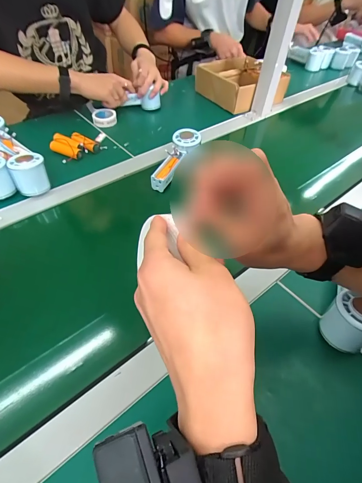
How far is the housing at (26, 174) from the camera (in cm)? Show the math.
Edges: (22, 153), (36, 196)
Physical size ≈ 8.0 cm
Size in pixels = √((36 - 22)² + (196 - 153)²) = 45 px
Focal length ≈ 280 px
Distance from the camera = focal length × physical size / size in pixels = 280 × 8.0 / 45 = 49.8 cm
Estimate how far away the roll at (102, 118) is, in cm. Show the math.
Edges: (92, 118), (117, 118)
Physical size ≈ 6.1 cm
Size in pixels = 117 - 92 = 25 px
Distance from the camera = focal length × physical size / size in pixels = 280 × 6.1 / 25 = 68.3 cm
